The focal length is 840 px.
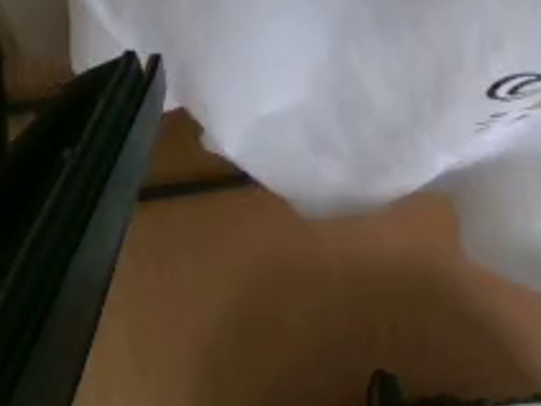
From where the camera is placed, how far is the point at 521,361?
127.2 cm

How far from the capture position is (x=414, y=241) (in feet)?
4.303

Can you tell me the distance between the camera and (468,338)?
1.283 metres

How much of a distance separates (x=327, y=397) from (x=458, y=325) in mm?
226

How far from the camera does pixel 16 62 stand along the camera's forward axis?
1.355 m

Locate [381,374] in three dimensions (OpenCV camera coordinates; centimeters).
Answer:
(16.7, 25.2, 125.1)

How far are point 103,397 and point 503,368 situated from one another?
1.946 ft

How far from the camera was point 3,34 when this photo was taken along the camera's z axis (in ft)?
4.375

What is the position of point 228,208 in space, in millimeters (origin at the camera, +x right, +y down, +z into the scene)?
(-62, 5, 1323)

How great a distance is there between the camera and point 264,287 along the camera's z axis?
1.302m

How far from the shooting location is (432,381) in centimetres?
127.2

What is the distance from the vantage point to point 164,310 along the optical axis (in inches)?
50.98

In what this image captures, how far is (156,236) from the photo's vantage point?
131.5cm

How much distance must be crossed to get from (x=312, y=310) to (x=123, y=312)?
0.277 metres

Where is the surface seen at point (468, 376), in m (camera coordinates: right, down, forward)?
(0.304, 0.266, 1.272)
